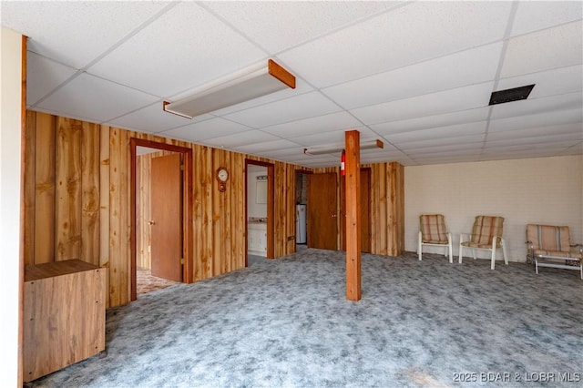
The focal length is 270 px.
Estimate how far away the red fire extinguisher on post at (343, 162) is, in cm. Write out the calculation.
Edge pixels: (343, 149), (342, 176)
Actual size ~ 37.4 cm
Size in the image = sqrt((343 - 342)**2 + (176 - 149)**2) = 27 px
Distance from the camera = focal length * actual size / size in the image = 270 * 37.4 / 27 = 374.0 cm
